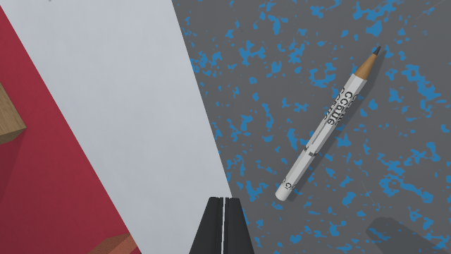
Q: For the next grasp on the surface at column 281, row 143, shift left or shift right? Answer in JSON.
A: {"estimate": "right"}
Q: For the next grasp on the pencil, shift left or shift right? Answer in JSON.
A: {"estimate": "right"}
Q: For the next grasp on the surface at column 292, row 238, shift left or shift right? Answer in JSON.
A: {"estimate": "right"}
